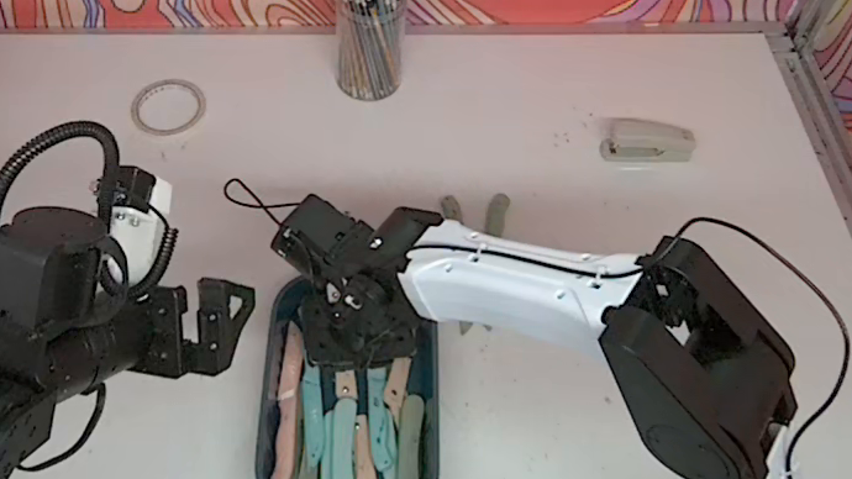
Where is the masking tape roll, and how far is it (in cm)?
(203, 106), 114.7 cm
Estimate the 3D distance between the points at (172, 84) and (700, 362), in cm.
76.9
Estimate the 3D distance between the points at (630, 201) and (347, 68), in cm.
37.3
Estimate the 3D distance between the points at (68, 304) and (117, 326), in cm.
7.0
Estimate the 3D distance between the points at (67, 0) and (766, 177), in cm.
91.9
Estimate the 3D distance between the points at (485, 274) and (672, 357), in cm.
13.8
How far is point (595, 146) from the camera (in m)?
1.113
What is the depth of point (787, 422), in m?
0.565
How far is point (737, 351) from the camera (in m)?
0.553
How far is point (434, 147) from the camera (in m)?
1.108
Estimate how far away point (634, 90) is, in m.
1.171
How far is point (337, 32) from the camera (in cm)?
110.2
